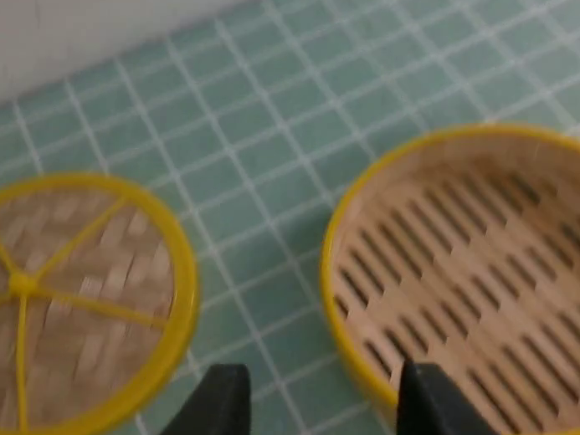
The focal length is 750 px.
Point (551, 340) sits 47.6 centimeters from the camera.
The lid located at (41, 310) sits 52.6 centimeters from the camera.
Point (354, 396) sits 50.1 centimeters from the camera.
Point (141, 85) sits 65.8 centimeters from the camera.
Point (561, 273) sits 49.3 centimeters from the camera.
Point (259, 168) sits 59.9 centimeters from the camera.
